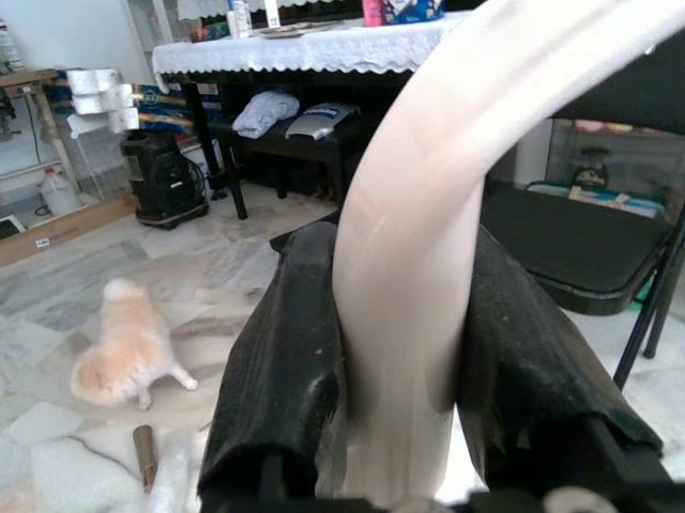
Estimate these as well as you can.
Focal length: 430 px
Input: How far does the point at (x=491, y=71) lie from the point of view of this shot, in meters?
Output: 0.070 meters
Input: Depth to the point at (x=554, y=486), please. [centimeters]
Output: 7.3 centimeters
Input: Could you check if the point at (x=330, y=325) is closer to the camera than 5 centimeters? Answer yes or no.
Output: no
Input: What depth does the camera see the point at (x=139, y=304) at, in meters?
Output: 1.066 meters
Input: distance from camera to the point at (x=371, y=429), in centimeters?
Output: 7.3 centimeters
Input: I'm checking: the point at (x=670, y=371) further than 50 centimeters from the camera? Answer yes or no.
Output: yes
